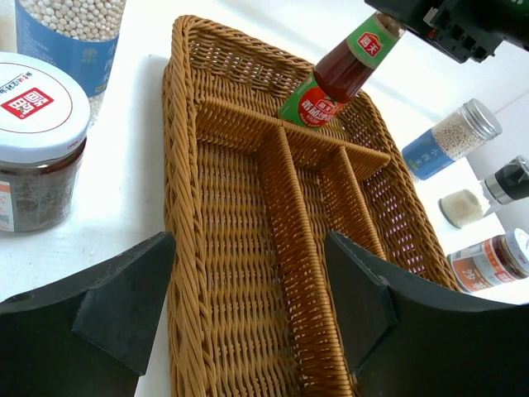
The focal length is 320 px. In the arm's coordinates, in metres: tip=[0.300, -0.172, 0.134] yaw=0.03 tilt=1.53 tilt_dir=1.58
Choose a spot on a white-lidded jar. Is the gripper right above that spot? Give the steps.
White-lidded jar: pixel (45, 107)
Going straight down, the gripper lands at: (198, 282)
Offset right in the picture ≈ -0.103 m
Offset up in the picture ≈ 0.054 m
Picture right, in the arm's axes = (cos(yaw), sin(yaw)) = (cos(0.03), sin(0.03)) = (1.000, 0.030)
Picture up, in the arm's axes = (-sin(yaw), cos(yaw)) = (-0.030, 1.000)
Move = offset right × picture right + offset up × picture up = -0.103 × (1.000, 0.030) + 0.054 × (-0.030, 1.000) = (-0.105, 0.051) m
Goal = tip + move = (0.300, -0.172) + (-0.105, 0.051) = (0.195, -0.121) m
Distance to move = √((-0.105)² + 0.051²) = 0.117 m
Lined up (within 0.02 m)? 0.117 ≥ 0.02, so no
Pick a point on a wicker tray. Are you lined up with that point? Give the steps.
Wicker tray: pixel (259, 185)
Going straight down, the gripper lands at: (198, 282)
Offset right in the picture ≈ 0.069 m
Offset up in the picture ≈ 0.136 m
Picture right, in the arm's axes = (cos(yaw), sin(yaw)) = (cos(0.03), sin(0.03)) = (1.000, 0.030)
Picture up, in the arm's axes = (-sin(yaw), cos(yaw)) = (-0.030, 1.000)
Move = offset right × picture right + offset up × picture up = 0.069 × (1.000, 0.030) + 0.136 × (-0.030, 1.000) = (0.065, 0.138) m
Goal = tip + move = (0.300, -0.172) + (0.065, 0.138) = (0.365, -0.034) m
Distance to move = √(0.065² + 0.138²) = 0.153 m
Lined up (within 0.02 m)? 0.153 ≥ 0.02, so no
